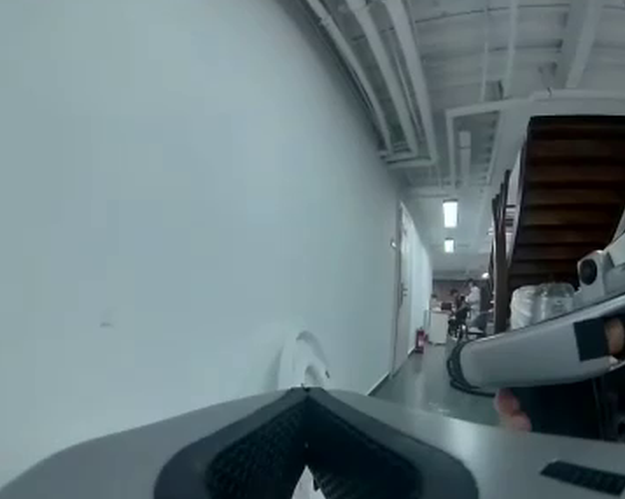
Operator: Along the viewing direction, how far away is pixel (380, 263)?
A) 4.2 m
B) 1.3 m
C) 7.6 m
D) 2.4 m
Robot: D)
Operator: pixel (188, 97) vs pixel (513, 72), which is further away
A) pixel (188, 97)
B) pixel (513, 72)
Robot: B)
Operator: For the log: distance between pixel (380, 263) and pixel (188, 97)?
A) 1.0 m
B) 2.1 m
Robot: B)
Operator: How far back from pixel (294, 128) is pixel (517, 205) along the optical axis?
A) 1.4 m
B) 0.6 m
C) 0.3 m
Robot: A)
